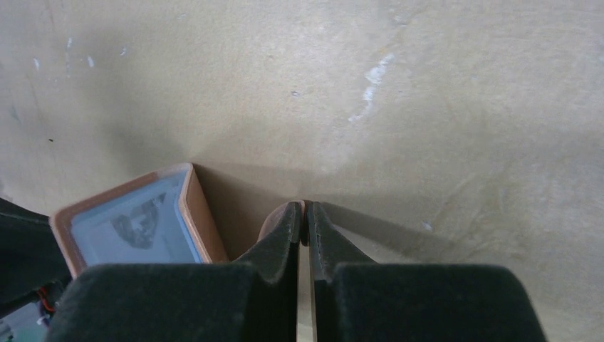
[INFO] closest between the spot at (279, 245) and the spot at (74, 302): The spot at (74, 302)
[INFO] 3D dist the spot at (427, 197) to the spot at (74, 302): 11.6 cm
[INFO] the spot at (508, 192) or the spot at (144, 234) in front: The spot at (508, 192)
